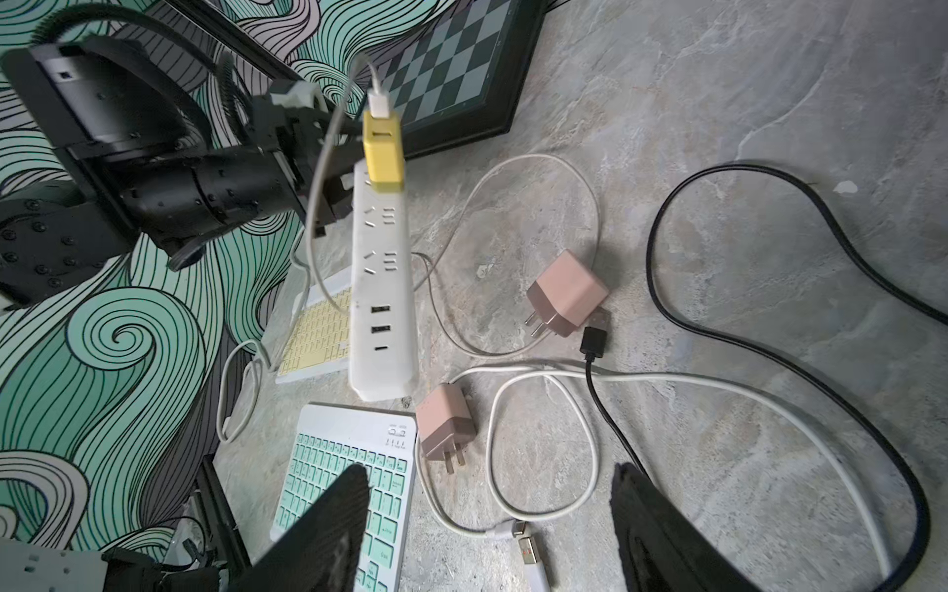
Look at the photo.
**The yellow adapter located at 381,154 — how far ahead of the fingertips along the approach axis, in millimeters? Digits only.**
191

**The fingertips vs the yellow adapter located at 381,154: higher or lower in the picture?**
lower

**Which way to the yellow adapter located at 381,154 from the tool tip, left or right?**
left

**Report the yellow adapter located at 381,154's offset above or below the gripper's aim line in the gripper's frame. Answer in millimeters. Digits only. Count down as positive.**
-64

